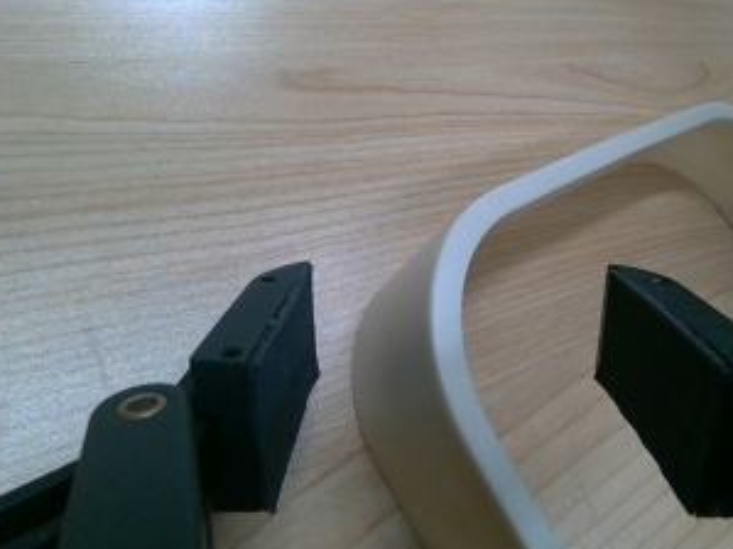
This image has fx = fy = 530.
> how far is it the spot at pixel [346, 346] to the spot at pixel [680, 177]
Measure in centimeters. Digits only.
15.4
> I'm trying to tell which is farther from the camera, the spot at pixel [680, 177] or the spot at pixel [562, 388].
spot at pixel [680, 177]
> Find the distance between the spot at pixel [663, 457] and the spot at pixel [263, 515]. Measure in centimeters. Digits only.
6.9
